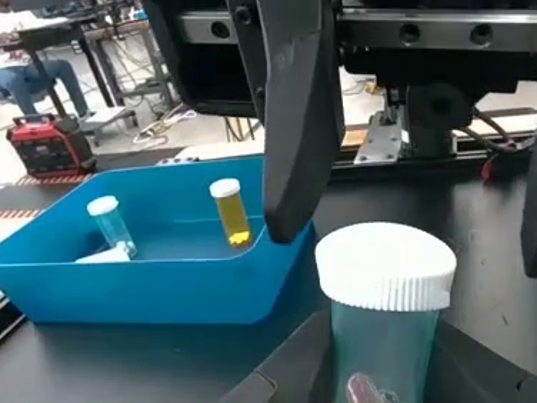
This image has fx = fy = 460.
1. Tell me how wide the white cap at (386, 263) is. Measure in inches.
approximately 1.0 inches
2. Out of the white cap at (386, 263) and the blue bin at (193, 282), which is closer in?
the white cap
